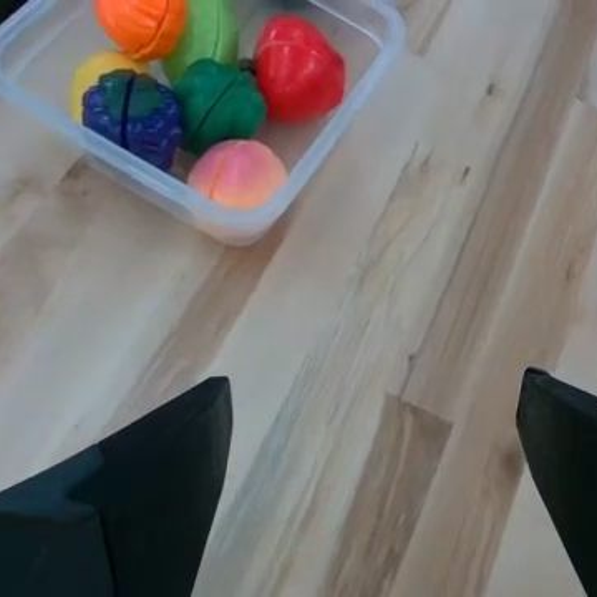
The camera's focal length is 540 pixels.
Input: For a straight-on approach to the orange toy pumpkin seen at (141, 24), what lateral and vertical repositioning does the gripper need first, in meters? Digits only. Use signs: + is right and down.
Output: [-0.104, -0.098]
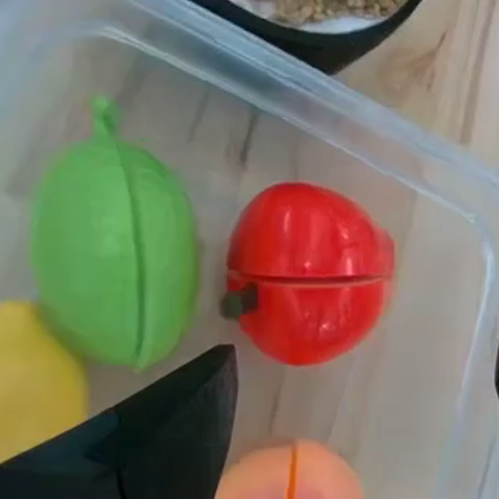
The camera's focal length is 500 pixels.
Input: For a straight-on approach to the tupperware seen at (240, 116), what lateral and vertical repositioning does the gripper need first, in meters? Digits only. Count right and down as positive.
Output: [-0.043, -0.047]
